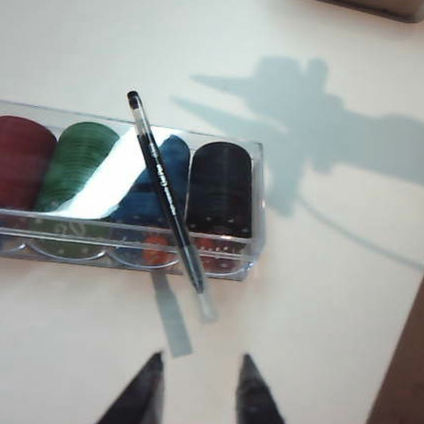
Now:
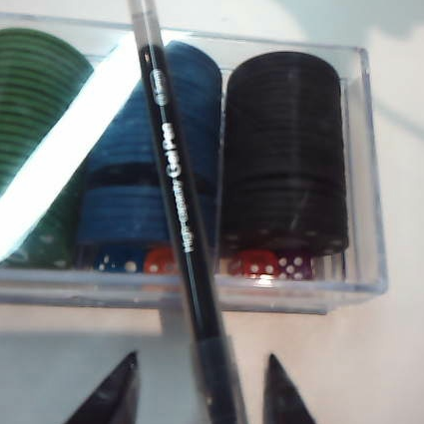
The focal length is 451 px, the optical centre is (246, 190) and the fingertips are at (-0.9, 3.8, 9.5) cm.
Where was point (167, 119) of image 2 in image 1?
[159, 163]
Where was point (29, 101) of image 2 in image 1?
[97, 154]
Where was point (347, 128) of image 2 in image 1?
[253, 178]
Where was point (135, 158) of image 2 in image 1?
[147, 180]
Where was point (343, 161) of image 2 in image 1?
[249, 191]
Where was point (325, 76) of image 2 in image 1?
[241, 153]
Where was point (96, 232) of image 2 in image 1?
[129, 211]
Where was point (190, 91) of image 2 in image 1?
[174, 154]
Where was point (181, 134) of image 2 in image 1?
[165, 170]
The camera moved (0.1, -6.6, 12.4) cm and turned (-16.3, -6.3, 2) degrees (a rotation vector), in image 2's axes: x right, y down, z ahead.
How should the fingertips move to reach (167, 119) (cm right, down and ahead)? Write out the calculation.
Match in image 1: (159, 163)
Lens distortion: small
With the camera's turn undone = (159, 163) rotated by (16.3, 6.3, -2) degrees = (203, 32)
Parallax in y = 32 − 119 = -87 px
Pixels from centre = 32 − 190 = -158 px
Depth = (focal length × move down − pixels from centre × move ahead) / parallax = (451 × (-6.6) − (-158) × 12.4) / (-87) = (-2976.6 − (-1959.2)) / (-87) = -1017.4 / (-87) = 11.7 cm
Right of the camera = (x − centre x) × depth / focal length = (167 − 246) × 11.7 / 451 = -2.0 cm
Down from the camera = (y − centre y) × depth / focal length = (119 − 190) × 11.7 / 451 = -1.8 cm
Offset = (right, down, depth) − fingertips = (-2.0, -1.8, 11.7) − (-0.9, 3.8, 9.5) = (-1.1, -5.6, 2.2) cm
Is that point where the fingertips would close? no
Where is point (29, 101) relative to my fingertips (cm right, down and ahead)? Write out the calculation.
Match in image 1: (97, 154)
Lens distortion: small
With the camera's turn undone = (97, 154) rotated by (16.3, 6.3, -2) degrees = (139, 26)
Parallax in x = 139 − 29 = 110 px
Pixels from centre = 139 − 246 = -107 px
Depth = (focal length × move right − pixels from centre × move ahead) / parallax = (451 × 0.1 − (-107) × 12.4) / 110 = (45.1 − (-1326.8)) / 110 = 1371.9 / 110 = 12.5 cm
Right of the camera = (x − centre x) × depth / focal length = (29 − 246) × 12.5 / 451 = -6.0 cm
Down from the camera = (y − centre y) × depth / focal length = (101 − 190) × 12.5 / 451 = -2.5 cm
Offset = (right, down, depth) − fingertips = (-6.0, -2.5, 12.5) − (-0.9, 3.8, 9.5) = (-5.1, -6.3, 3.0) cm
Is that point where the fingertips would close? no
